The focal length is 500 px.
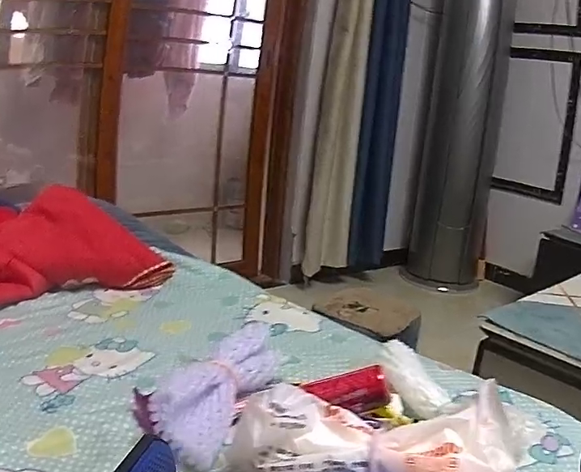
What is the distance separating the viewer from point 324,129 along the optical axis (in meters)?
2.185

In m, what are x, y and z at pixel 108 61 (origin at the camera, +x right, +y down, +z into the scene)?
(-0.695, -0.666, 1.715)

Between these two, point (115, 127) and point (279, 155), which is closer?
point (115, 127)

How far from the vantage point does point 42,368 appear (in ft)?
1.296

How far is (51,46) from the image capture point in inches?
63.19

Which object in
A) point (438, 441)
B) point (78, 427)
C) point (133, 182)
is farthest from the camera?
point (133, 182)

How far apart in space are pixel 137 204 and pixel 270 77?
0.827 meters

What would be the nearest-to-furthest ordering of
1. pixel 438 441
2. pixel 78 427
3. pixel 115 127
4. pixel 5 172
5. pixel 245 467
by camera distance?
pixel 438 441, pixel 245 467, pixel 78 427, pixel 5 172, pixel 115 127

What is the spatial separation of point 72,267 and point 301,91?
1.799 metres

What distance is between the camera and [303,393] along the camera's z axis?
276 millimetres

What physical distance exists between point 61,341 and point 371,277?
216.1cm

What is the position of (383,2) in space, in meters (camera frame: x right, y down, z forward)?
(0.381, -1.082, 2.091)

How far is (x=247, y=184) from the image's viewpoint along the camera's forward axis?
2.336 meters

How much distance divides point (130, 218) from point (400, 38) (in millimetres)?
1538

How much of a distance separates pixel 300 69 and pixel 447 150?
2.701 ft

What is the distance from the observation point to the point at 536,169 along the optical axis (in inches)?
92.98

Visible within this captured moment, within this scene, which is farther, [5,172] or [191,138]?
[191,138]

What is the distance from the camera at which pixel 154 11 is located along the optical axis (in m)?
1.835

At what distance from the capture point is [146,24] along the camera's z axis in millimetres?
1829

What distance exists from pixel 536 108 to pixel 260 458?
8.461ft

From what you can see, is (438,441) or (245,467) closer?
(438,441)

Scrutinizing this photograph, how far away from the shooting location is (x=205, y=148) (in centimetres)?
216.4

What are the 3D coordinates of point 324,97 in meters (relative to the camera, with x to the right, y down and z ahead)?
(0.135, -0.619, 2.169)
